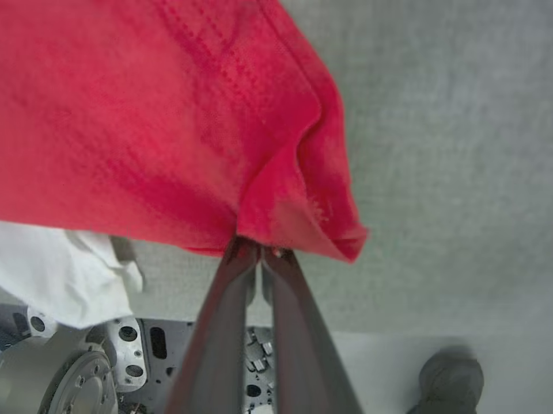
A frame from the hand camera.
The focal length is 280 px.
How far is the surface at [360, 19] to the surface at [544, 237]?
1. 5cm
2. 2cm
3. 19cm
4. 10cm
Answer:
4
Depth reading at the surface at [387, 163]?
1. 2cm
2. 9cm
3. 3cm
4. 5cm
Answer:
2
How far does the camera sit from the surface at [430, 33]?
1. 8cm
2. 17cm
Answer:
1
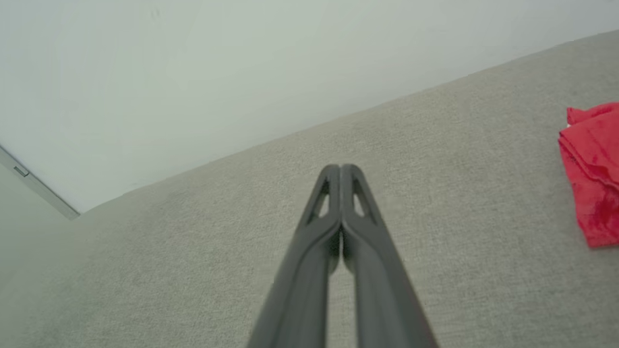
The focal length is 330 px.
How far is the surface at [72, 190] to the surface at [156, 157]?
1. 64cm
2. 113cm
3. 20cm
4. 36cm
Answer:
4
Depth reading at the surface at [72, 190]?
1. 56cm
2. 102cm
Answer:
2
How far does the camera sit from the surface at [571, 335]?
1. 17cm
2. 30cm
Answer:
1
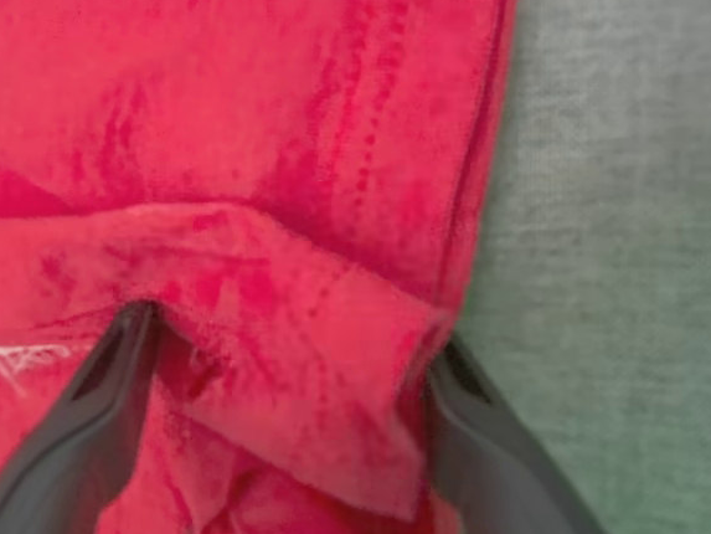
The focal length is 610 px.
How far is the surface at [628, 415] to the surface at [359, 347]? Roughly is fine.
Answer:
4cm
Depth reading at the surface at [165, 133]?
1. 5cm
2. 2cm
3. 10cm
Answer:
3
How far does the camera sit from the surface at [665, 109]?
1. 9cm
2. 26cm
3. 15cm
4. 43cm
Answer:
1
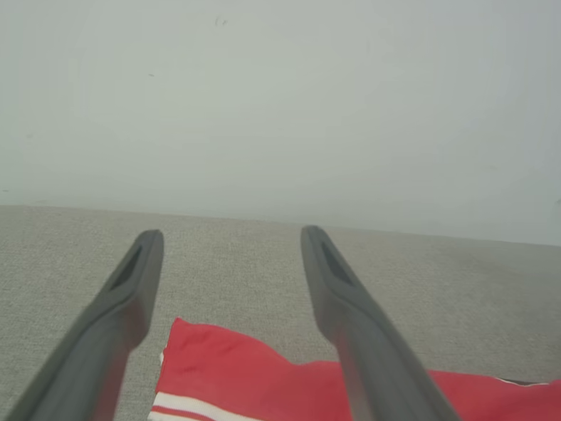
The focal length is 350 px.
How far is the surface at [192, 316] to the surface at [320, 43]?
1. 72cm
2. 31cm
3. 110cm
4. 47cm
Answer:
4
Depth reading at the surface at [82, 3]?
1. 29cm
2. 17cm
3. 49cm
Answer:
3
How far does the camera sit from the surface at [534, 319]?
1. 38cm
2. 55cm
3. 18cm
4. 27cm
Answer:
1
